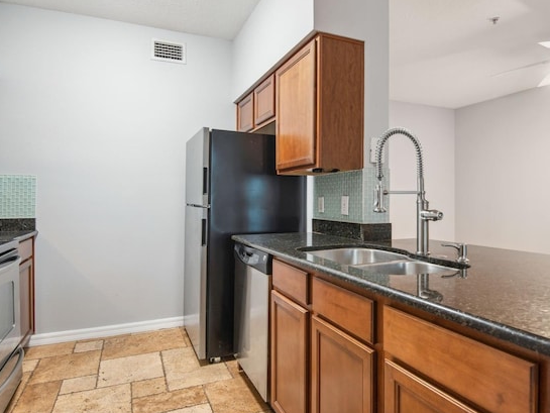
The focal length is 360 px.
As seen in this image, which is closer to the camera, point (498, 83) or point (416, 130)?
point (498, 83)

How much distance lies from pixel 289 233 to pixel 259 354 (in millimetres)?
834

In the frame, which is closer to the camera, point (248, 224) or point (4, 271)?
point (4, 271)

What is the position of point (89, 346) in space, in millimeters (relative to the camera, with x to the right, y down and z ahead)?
(-1433, 1084, 2819)

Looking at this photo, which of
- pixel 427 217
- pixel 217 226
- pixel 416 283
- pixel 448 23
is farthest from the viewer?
pixel 448 23

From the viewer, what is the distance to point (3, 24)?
2.77 metres

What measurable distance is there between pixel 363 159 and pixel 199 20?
76.9 inches

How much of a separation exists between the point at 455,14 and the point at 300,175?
177cm

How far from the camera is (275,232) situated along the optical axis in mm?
2543

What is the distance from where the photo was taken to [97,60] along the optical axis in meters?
3.01

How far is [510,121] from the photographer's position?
4857 millimetres

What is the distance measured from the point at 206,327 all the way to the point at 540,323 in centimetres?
208

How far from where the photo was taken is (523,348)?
2.18 feet

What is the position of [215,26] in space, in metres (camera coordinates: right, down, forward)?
(-0.52, -1.56, 3.12)

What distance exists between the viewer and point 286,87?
7.45ft

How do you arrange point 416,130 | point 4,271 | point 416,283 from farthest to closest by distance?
point 416,130, point 4,271, point 416,283

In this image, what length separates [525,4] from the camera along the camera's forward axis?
2548mm

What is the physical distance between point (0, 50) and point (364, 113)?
2.75 m

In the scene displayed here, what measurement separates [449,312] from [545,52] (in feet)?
12.7

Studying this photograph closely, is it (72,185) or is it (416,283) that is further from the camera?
(72,185)

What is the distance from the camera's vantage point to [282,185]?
8.49 feet

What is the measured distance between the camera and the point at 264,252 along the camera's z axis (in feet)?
6.26

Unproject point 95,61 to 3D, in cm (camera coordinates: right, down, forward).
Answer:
(-148, -120, 300)
